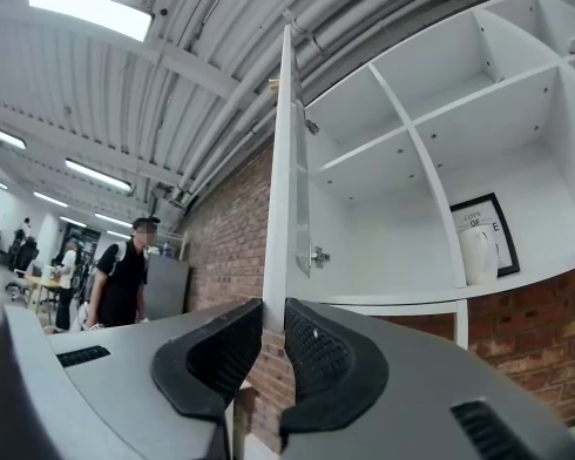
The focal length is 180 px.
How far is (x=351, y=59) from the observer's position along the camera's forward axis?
81.9cm

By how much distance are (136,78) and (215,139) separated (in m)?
1.085

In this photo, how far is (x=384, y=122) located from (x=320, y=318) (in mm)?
756

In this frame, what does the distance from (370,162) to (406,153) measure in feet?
0.294

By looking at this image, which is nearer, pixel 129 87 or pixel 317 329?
pixel 317 329

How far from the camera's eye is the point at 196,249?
2.091 metres

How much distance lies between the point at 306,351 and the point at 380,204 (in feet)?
1.808

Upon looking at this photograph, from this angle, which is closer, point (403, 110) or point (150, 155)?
point (403, 110)

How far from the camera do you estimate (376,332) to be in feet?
0.240

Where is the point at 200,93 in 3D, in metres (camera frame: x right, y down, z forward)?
(-0.824, -1.308, 1.288)

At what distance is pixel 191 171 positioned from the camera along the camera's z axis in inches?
71.61

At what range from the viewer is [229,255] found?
4.548ft

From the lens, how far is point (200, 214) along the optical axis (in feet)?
7.940

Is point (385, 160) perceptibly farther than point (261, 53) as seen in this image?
No

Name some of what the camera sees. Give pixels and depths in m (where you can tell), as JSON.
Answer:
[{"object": "open shelves", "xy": [441, 149]}, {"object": "cabinet door", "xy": [278, 187], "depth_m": 0.129}]

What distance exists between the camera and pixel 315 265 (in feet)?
1.358

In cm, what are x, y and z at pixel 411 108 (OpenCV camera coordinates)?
(46.5, -42.8, 49.6)

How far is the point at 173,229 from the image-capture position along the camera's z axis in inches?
148.91
